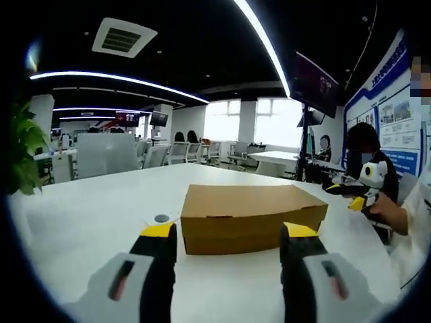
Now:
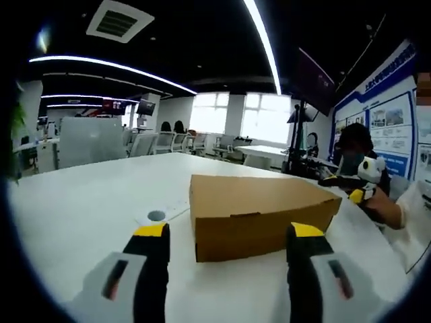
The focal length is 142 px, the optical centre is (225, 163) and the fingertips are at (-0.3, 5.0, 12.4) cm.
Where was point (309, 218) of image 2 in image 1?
[297, 220]
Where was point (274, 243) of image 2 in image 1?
[267, 241]
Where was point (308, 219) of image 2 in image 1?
[297, 220]
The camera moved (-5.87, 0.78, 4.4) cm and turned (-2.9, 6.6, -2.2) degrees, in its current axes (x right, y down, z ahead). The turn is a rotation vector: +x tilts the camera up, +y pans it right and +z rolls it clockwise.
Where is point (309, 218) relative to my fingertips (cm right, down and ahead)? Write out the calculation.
In image 1: (297, 220)
Lens distortion: too large to triangulate
Estimated depth ≈ 19.9 cm
Right of the camera ≈ 14.4 cm
Down from the camera ≈ 9.4 cm
From the fingertips = (right, down, depth) - fingertips = (14.4, 9.4, 19.9) - (-0.3, 5.0, 12.4) = (14.7, 4.4, 7.5) cm
Between the fingers? no
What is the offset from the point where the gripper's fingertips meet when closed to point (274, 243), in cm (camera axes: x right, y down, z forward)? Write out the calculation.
In image 1: (267, 241)
Lens distortion: too large to triangulate
Estimated depth ≈ 19.5 cm
Right of the camera ≈ 8.0 cm
Down from the camera ≈ 13.2 cm
From the fingertips = (right, down, depth) - fingertips = (8.0, 13.2, 19.5) - (-0.3, 5.0, 12.4) = (8.3, 8.2, 7.1) cm
Between the fingers? no
